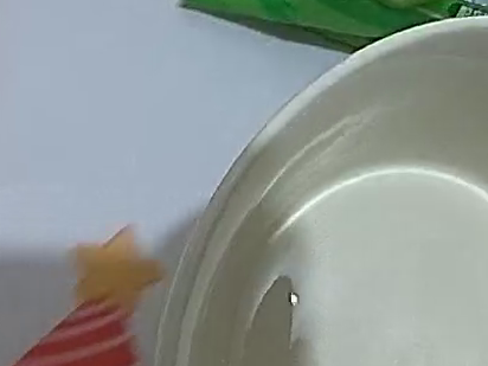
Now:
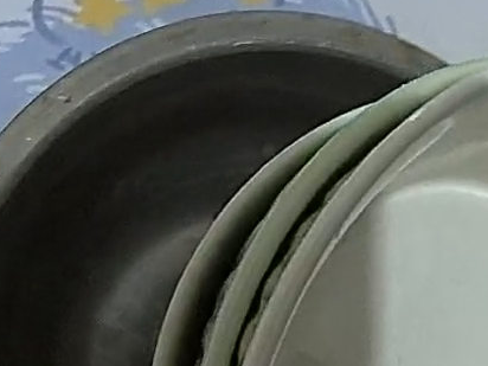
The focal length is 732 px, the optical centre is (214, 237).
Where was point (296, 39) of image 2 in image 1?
out of view
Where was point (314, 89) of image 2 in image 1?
out of view
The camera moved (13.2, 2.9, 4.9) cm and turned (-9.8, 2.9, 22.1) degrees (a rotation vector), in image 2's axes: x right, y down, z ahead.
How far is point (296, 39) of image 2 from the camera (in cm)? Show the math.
In image 1: out of view, so can't triangulate
Depth ~ 17.8 cm
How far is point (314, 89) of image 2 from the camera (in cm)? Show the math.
In image 1: out of view, so can't triangulate
Depth ~ 19.0 cm
